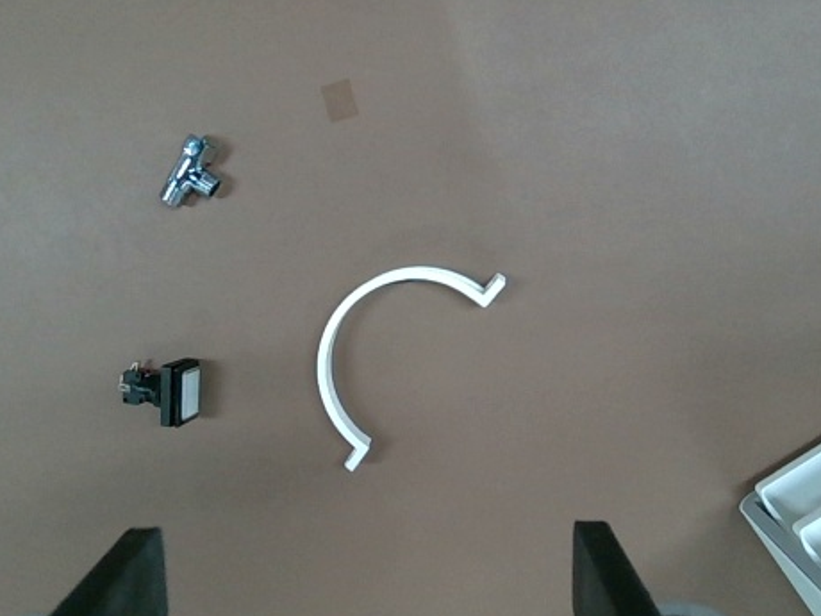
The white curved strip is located 385 mm from the end effector's fingertips.
